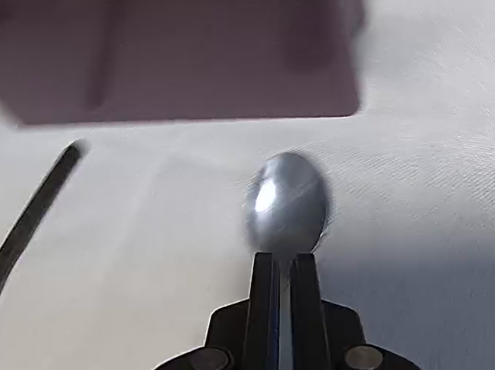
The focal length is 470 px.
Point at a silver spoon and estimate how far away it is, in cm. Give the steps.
Position in the image: (289, 203)
Edge pixels: (248, 203), (330, 208)
Apparent span = sqrt((330 - 248)**2 + (208 - 203)**2) = 82 px
Physical span ~ 2.6 cm
Distance = focal length * physical span / apparent span = 470 * 2.6 / 82 = 14.9 cm
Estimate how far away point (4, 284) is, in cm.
15.9
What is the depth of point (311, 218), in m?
0.142
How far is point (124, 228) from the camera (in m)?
0.161
